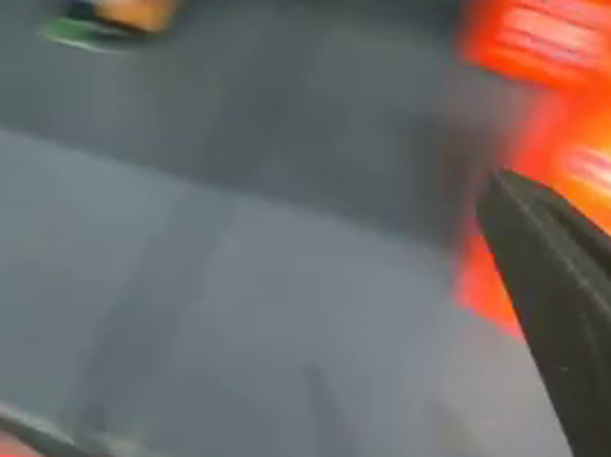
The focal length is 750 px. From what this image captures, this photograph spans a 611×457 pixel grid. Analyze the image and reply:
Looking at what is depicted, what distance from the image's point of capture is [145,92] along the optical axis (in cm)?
35.3

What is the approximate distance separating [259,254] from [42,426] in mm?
107

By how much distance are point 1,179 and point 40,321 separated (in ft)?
0.255

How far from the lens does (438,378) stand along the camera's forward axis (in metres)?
0.272

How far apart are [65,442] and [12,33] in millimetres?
234

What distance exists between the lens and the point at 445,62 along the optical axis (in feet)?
1.357

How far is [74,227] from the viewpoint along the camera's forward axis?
0.286 meters

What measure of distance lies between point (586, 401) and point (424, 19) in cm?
36.6

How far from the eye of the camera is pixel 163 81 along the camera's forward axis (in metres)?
0.362

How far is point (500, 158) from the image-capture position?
1.192 feet

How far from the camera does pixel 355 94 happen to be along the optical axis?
38.4cm

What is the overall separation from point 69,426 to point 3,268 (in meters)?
0.071

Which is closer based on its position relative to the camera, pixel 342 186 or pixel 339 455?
pixel 339 455

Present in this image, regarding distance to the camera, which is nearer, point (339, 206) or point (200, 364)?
point (200, 364)

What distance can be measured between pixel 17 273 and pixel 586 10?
297mm

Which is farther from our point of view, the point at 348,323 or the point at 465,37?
the point at 465,37

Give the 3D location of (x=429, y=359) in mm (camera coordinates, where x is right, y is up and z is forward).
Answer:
(41, -45, 277)

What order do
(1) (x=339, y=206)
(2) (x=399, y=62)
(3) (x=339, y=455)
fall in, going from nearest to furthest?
(3) (x=339, y=455) < (1) (x=339, y=206) < (2) (x=399, y=62)

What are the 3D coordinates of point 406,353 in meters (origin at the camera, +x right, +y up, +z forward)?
(0.034, -0.043, 0.277)

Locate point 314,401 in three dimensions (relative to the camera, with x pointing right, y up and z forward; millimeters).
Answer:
(2, -57, 255)

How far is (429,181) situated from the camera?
34.5cm

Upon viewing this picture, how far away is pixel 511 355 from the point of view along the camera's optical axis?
28.6 cm

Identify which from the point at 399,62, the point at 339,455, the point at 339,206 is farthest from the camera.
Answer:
the point at 399,62
